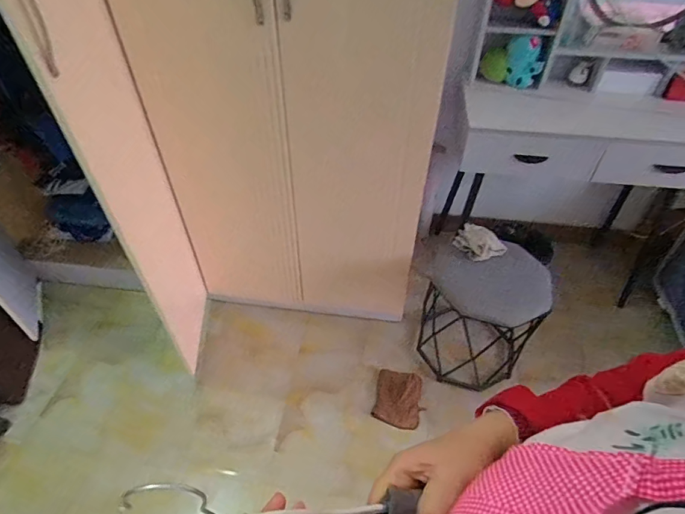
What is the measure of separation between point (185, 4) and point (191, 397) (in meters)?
1.132

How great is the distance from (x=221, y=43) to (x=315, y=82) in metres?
0.250

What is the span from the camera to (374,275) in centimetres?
175.5

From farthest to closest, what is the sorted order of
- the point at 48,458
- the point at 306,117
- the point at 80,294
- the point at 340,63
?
the point at 80,294, the point at 48,458, the point at 306,117, the point at 340,63

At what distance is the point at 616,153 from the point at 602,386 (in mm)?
1126

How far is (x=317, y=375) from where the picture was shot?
1.491 metres

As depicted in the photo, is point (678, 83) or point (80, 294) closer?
point (678, 83)

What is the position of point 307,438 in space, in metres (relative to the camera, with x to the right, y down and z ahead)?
(-0.112, 0.589, 1.366)

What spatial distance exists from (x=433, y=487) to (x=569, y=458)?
10.6 centimetres

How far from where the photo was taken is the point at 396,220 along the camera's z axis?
5.254 feet

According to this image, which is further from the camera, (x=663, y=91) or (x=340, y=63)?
(x=663, y=91)

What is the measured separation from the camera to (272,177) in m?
1.430

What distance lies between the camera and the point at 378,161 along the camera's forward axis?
54.20 inches

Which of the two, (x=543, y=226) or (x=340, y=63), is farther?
(x=543, y=226)

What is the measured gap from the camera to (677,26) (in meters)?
1.259

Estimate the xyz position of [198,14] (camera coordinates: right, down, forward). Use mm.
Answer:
(-344, -582, 1009)

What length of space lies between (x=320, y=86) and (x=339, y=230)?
60.3cm

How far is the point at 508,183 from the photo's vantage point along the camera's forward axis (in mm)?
1490

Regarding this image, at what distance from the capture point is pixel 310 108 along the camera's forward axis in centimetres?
122.1

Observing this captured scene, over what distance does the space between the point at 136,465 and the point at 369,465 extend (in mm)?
724

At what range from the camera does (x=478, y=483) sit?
0.924ft

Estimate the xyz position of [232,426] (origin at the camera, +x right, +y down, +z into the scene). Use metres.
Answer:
(-0.356, 0.545, 1.354)

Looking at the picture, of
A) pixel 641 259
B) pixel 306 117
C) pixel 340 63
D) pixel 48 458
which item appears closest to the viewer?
pixel 340 63
